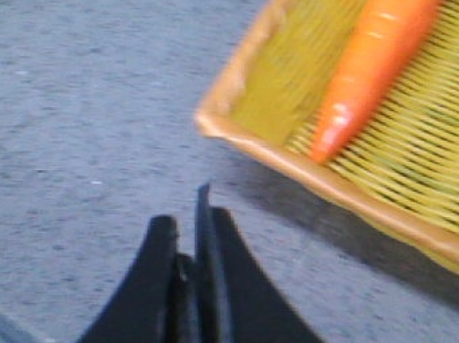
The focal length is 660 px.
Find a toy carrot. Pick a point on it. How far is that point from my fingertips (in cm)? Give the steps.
Where the fingertips would meet: pixel (196, 264), depth ≈ 11.7 cm
Toy carrot: pixel (396, 19), depth ≈ 36.7 cm
Ahead = object depth - fingertip depth = 36.7 - 11.7 = 25.0 cm
Right of the fingertips ≈ 11.7 cm
Down from the fingertips ≈ -6.8 cm
Straight-line distance = sqrt(ahead^2 + right^2 + down^2) = sqrt(25.0^2 + 11.7^2 + (-6.8)^2) = 28.4 cm
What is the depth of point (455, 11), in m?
0.421
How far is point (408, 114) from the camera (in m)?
0.366
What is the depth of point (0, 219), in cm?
33.5
